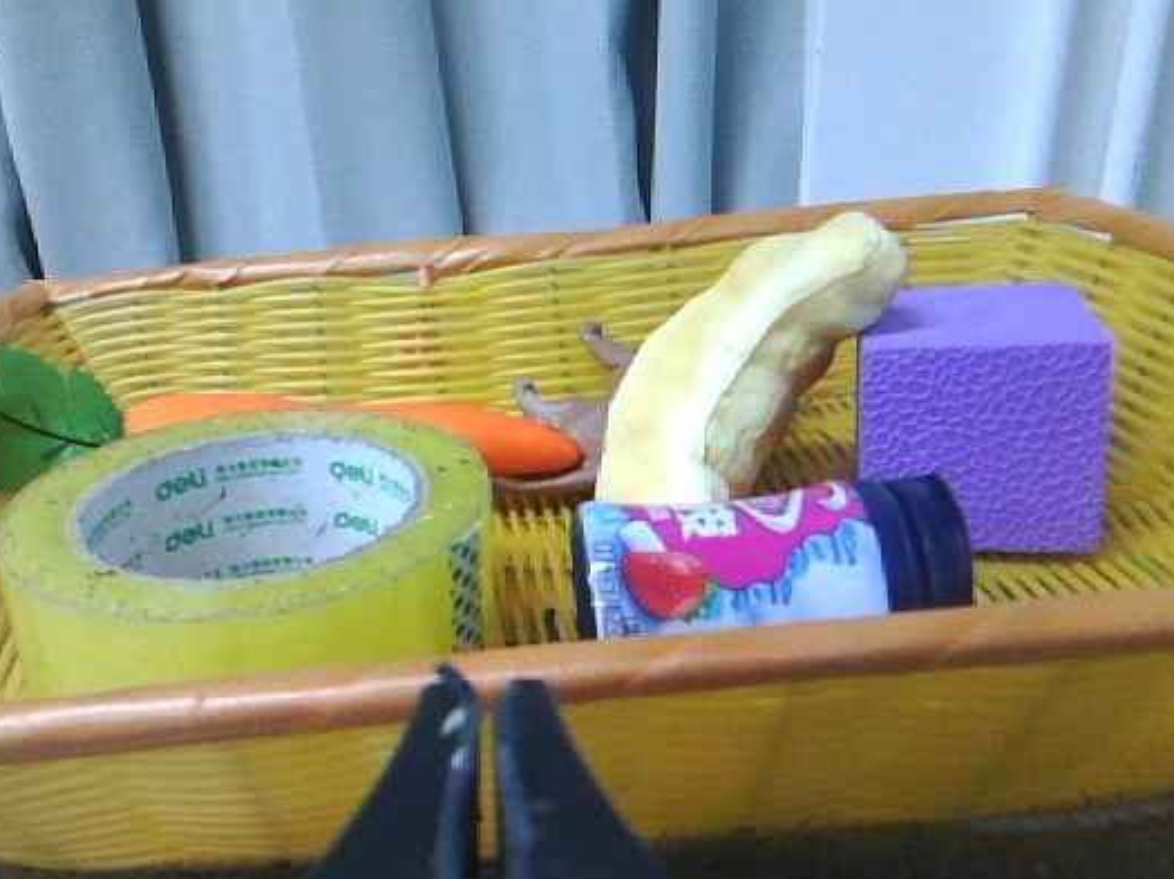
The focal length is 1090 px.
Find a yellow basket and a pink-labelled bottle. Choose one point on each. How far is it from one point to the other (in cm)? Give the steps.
Yellow basket: pixel (1038, 696), depth ≈ 17.1 cm
Pink-labelled bottle: pixel (839, 549), depth ≈ 22.5 cm
Difference across the image ≈ 2.2 cm
Depth difference = 22.5 − 17.1 = 5.4 cm
Total distance = √(difference across the image² + depth difference²) = √(2.2² + 5.4²) = 5.8 cm
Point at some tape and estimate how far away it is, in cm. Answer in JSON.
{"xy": [287, 537], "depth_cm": 30.4}
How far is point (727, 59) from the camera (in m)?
0.588
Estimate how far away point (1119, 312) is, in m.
0.351
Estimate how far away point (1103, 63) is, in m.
0.545
